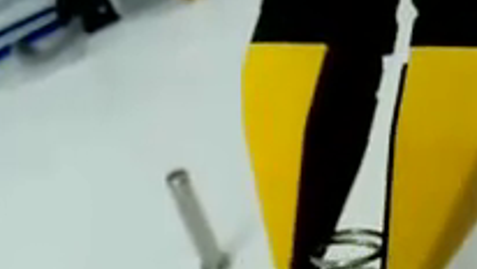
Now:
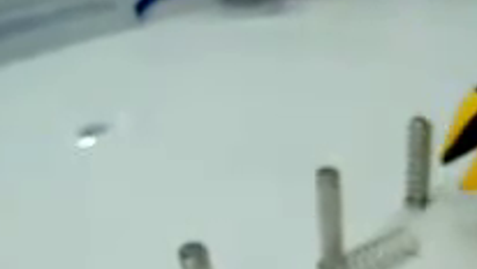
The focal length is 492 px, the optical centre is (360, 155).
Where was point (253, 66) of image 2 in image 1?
[53, 131]
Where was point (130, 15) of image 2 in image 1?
out of view
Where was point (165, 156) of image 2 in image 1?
out of view
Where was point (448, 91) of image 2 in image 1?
hidden
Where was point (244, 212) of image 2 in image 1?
out of view
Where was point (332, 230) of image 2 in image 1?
out of view
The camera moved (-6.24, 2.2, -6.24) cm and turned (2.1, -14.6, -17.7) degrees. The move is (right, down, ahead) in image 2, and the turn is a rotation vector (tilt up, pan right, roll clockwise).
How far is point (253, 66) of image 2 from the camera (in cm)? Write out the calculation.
Match in image 1: (53, 131)
Lens distortion: too large to triangulate
Estimated depth: about 64.4 cm
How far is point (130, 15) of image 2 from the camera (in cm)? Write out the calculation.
Match in image 1: out of view, so can't triangulate
Estimated depth: about 102.4 cm
